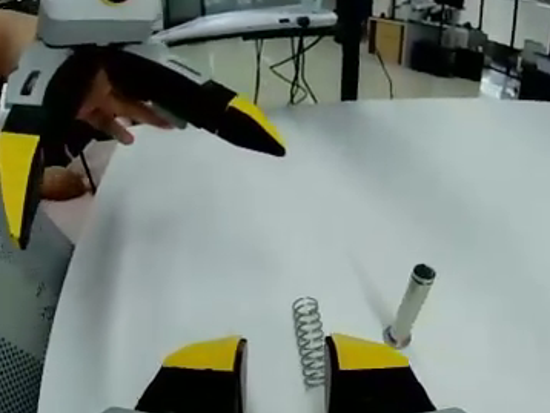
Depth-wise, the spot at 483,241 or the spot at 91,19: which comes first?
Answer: spot at 91,19
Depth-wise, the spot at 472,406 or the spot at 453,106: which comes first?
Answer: spot at 472,406
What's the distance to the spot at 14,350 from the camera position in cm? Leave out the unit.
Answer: 14.5
